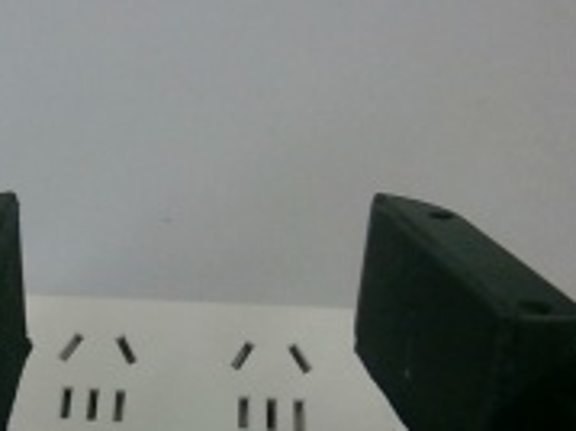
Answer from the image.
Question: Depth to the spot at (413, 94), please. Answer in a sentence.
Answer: From the look of it, the spot at (413, 94) is 26.5 centimetres from the camera.

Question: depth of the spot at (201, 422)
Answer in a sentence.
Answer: From the viewpoint of this photo, the spot at (201, 422) is 16.0 centimetres away.

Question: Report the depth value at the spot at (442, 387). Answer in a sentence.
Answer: The estimated depth of the spot at (442, 387) from the camera is 9.2 centimetres.

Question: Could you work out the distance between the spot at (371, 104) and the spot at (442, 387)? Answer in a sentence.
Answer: A string stretched from the spot at (371, 104) to the spot at (442, 387) would measure 17.9 centimetres.

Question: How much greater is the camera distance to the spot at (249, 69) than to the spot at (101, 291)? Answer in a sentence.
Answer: How much farther the spot at (249, 69) is than the spot at (101, 291) from the camera: 5.6 centimetres.

